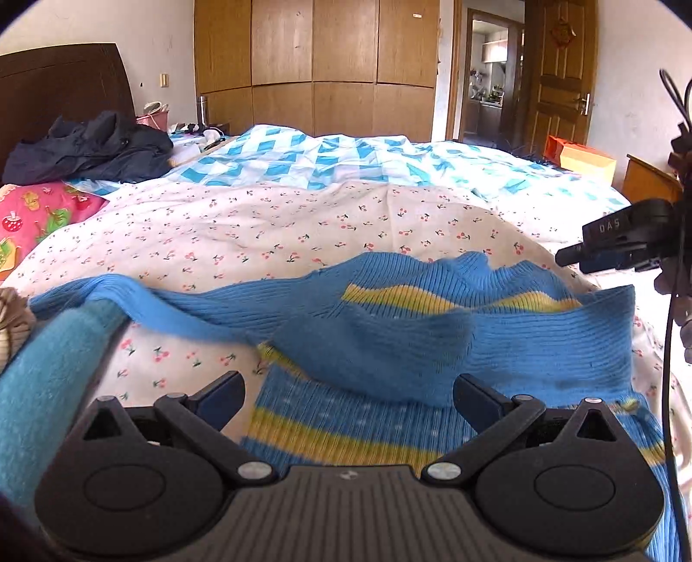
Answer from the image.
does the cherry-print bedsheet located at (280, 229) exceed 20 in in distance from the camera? no
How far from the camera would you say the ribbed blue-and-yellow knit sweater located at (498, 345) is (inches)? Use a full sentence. Looking through the camera, the ribbed blue-and-yellow knit sweater located at (498, 345) is about 9.0 in away.
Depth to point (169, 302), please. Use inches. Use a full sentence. The camera depth at point (169, 302) is 10.5 in.
